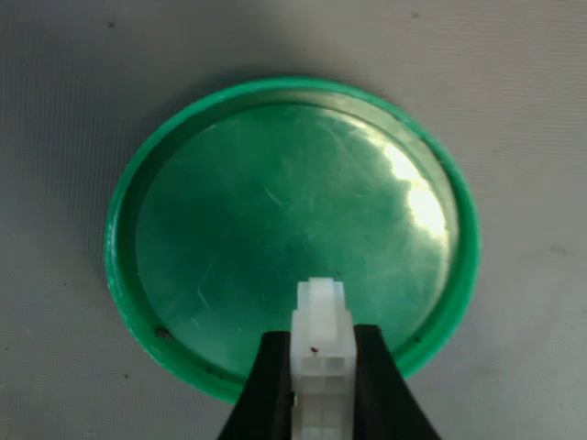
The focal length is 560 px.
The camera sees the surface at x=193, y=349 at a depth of 14.0 centimeters.
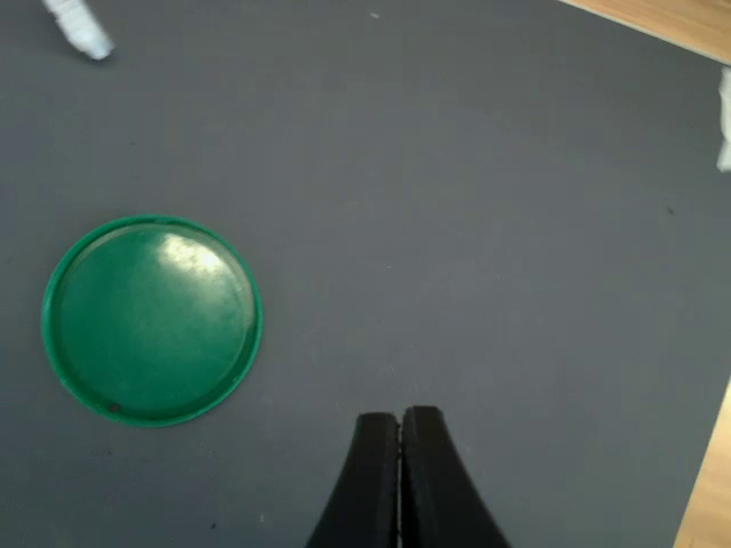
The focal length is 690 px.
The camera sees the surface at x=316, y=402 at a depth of 29.0 centimeters.
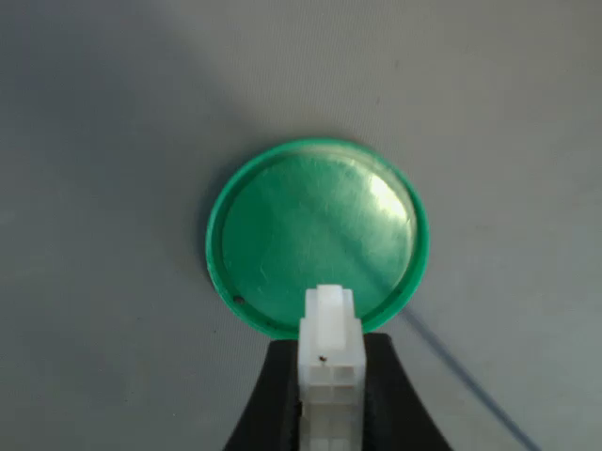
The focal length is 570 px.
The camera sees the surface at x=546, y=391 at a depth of 26.0 centimeters.
